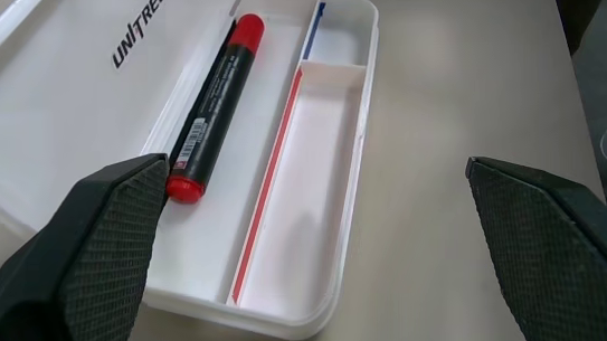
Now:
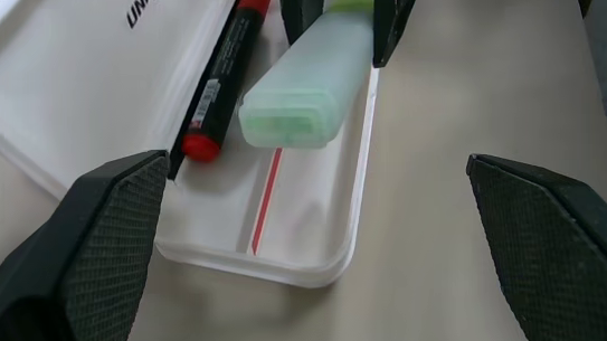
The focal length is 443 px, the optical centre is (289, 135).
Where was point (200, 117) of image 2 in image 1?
[185, 158]
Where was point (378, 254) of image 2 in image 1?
[363, 306]
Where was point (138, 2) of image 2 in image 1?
[125, 42]
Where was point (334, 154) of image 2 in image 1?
[321, 199]
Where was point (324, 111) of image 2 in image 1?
moved
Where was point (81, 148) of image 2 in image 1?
[59, 193]
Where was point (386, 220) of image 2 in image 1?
[372, 270]
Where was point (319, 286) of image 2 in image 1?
[301, 339]
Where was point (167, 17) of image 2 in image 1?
[155, 56]
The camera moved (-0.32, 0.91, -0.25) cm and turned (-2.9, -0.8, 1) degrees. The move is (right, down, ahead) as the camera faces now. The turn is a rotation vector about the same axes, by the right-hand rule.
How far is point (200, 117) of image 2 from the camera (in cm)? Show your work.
In image 1: (185, 158)
Lens distortion: small
Corrected for the turn = (185, 158) rotated by (2.9, 0.8, -1) degrees = (192, 137)
Shift in y = 137 - 117 = 20 px
Pixels from centre = 137 - 135 = 2 px
Depth = (focal length * move down - pixels from centre * move ahead) / shift = (443 * 0.91 - 2 * (-0.25)) / 20 = (403.13 - (-0.5)) / 20 = 403.63 / 20 = 20.2 cm
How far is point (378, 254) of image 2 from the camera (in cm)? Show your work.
In image 1: (363, 306)
Lens distortion: small
Corrected for the turn = (363, 306) rotated by (2.9, 0.8, -1) degrees = (371, 280)
Shift in y = 280 - 254 = 26 px
Pixels from centre = 280 - 135 = 145 px
Depth = (focal length * move down - pixels from centre * move ahead) / shift = (443 * 0.91 - 145 * (-0.25)) / 26 = (403.13 - (-36.25)) / 26 = 439.38 / 26 = 16.9 cm
